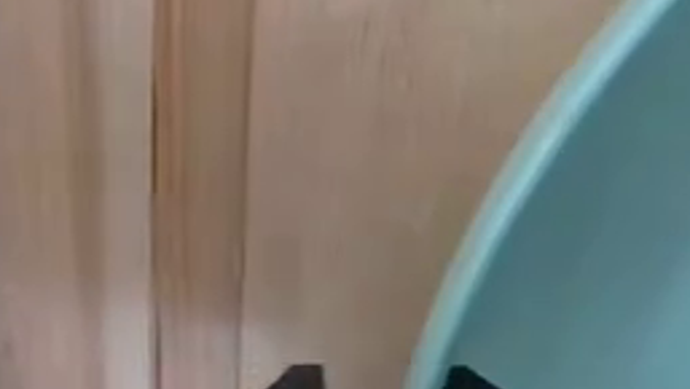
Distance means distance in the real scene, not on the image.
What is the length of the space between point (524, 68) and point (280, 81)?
33mm

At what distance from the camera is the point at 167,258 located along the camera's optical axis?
0.376ft

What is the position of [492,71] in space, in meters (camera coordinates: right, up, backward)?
(0.019, 0.016, -0.117)

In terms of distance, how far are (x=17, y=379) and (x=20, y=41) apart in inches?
1.80

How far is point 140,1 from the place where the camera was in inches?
4.08

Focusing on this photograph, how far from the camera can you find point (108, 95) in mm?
106

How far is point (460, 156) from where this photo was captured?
12.0 centimetres

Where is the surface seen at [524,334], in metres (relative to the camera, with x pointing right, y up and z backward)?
(0.023, -0.018, -0.111)

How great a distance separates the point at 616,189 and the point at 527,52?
22mm

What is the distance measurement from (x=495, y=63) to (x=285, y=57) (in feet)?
0.09

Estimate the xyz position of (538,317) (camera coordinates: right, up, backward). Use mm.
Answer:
(25, -16, -111)

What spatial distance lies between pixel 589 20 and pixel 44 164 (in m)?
0.07

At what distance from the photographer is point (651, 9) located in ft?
0.34

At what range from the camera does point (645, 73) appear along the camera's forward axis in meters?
0.10

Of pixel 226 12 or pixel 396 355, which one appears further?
pixel 396 355

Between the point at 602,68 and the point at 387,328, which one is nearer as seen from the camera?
the point at 602,68

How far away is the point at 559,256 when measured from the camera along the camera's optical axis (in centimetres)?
11.0

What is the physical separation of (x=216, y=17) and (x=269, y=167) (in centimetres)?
2.0

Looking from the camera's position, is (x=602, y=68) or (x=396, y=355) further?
(x=396, y=355)

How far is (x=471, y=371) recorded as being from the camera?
102mm

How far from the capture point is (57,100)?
0.10m
